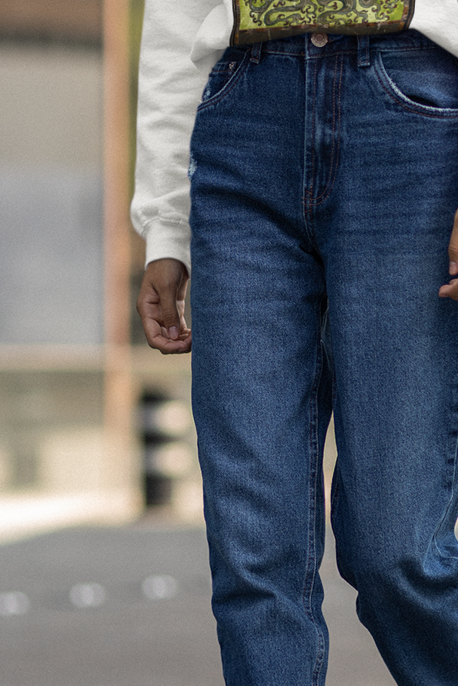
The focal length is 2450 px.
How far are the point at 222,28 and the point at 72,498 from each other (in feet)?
42.0

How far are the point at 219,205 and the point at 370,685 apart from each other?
3.72 metres

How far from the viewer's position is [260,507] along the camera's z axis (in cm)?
336

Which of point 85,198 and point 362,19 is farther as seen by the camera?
point 85,198

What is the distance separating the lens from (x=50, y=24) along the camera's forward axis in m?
16.3

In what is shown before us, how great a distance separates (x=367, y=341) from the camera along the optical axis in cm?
335

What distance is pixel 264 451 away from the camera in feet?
11.0

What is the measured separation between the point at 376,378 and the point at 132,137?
13777 mm

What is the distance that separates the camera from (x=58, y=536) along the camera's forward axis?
13.3m

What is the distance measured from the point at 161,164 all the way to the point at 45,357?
12812mm

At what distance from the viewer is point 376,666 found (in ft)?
24.4

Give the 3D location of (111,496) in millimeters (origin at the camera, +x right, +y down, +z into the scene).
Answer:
(-783, 1019, 16350)

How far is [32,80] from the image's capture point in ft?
53.4

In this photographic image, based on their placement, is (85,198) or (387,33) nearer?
(387,33)

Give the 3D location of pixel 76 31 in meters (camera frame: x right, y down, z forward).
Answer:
(-1.03, -2.09, 16.36)

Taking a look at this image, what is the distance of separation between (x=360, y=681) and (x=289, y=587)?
12.2 ft

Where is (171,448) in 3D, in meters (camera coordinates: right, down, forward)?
(-0.35, 0.64, 14.89)

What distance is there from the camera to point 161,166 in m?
3.61

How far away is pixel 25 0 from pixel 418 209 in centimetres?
1318

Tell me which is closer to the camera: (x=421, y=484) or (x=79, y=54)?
(x=421, y=484)

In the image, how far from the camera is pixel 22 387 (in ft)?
53.4
